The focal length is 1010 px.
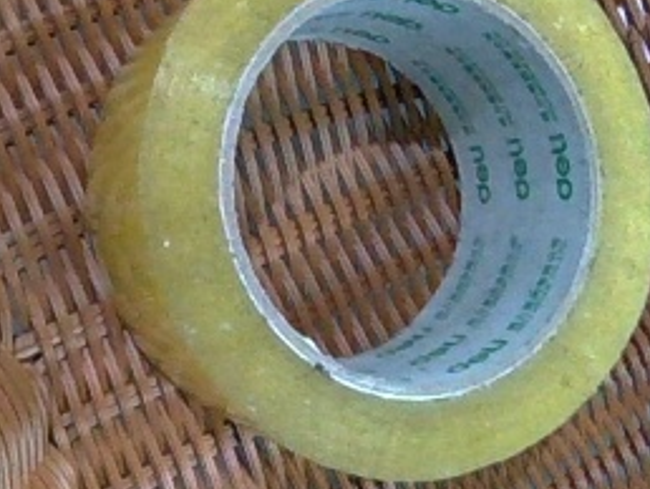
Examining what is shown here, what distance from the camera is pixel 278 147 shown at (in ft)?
0.813

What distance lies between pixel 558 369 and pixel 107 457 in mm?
100

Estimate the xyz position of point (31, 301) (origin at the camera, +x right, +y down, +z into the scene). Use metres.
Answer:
(-0.066, 0.013, 0.220)

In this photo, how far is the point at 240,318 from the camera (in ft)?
0.579

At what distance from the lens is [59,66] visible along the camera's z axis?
0.226 m

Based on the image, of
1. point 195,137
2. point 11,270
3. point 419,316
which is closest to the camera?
point 195,137

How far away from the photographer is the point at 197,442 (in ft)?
0.779

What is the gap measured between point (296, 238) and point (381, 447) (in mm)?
73

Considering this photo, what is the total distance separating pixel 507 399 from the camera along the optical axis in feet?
0.660

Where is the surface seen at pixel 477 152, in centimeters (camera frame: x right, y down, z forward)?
(3.6, -2.3, 25.3)

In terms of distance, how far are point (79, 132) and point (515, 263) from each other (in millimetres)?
104

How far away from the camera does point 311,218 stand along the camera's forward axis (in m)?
0.250

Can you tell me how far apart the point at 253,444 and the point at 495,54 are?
0.106 meters

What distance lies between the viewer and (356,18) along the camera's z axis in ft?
0.724

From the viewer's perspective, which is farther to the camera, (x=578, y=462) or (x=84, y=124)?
(x=578, y=462)

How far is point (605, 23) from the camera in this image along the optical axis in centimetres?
21.9

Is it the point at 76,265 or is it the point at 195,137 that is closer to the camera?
the point at 195,137

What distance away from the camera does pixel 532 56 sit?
0.214 m

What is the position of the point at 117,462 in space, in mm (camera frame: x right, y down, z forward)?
(-48, 50, 229)

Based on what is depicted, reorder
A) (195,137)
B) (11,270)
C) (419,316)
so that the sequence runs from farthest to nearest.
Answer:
(419,316) → (11,270) → (195,137)

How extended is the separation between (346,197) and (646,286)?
0.239ft

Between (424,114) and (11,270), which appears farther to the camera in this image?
(424,114)

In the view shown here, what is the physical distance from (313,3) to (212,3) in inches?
0.78
